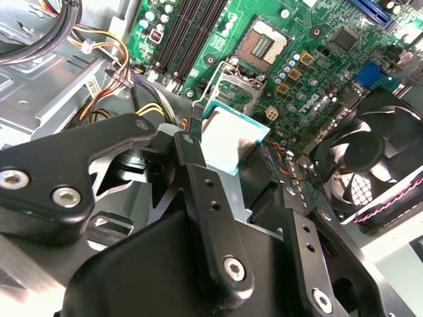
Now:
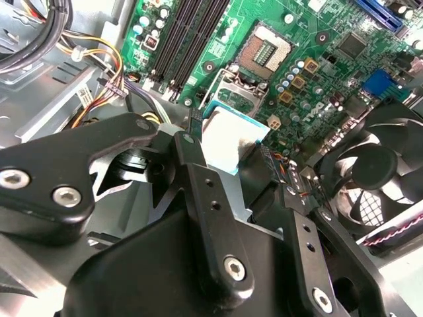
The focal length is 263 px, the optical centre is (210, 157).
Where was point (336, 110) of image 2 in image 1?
[330, 101]
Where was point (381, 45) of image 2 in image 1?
[371, 39]
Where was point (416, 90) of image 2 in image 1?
[404, 81]
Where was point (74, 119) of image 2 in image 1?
[82, 109]
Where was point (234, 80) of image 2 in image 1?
[234, 73]
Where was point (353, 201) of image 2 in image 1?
[346, 185]
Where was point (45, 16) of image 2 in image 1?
[58, 11]
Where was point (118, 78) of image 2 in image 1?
[125, 70]
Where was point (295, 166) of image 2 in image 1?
[292, 156]
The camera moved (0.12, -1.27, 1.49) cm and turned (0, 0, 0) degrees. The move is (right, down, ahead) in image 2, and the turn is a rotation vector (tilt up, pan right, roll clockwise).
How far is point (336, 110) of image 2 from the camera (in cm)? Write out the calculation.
Match in image 1: (330, 101)
Lens distortion: small
Corrected for the turn = (330, 101) rotated by (0, 0, 0) degrees = (330, 101)
Shift in y = 101 − 110 = -9 px, too small to triangulate
Depth ≈ 27.8 cm
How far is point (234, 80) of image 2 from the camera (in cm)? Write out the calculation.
Match in image 1: (234, 73)
Lens distortion: small
Corrected for the turn = (234, 73) rotated by (0, 0, 0) degrees = (234, 73)
Shift in y = 73 − 80 = -7 px, too small to triangulate
Depth ≈ 25.6 cm
